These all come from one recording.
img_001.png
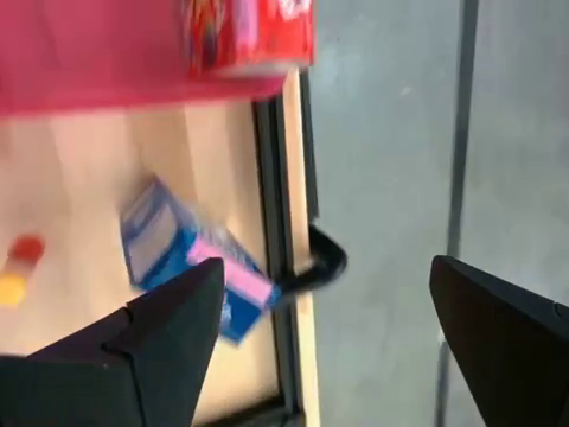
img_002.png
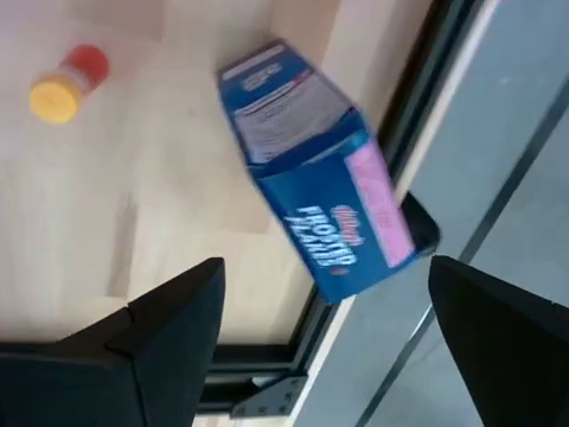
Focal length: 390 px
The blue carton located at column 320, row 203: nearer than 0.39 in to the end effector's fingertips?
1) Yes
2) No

2) No

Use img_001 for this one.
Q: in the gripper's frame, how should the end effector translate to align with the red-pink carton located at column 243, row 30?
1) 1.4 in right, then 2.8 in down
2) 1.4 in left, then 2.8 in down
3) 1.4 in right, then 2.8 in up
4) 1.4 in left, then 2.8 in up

4) 1.4 in left, then 2.8 in up

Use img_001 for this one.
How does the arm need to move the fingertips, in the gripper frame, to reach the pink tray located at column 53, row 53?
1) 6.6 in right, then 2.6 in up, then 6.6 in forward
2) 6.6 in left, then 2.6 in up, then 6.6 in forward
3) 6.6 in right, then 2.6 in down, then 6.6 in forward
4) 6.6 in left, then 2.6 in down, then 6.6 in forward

2) 6.6 in left, then 2.6 in up, then 6.6 in forward

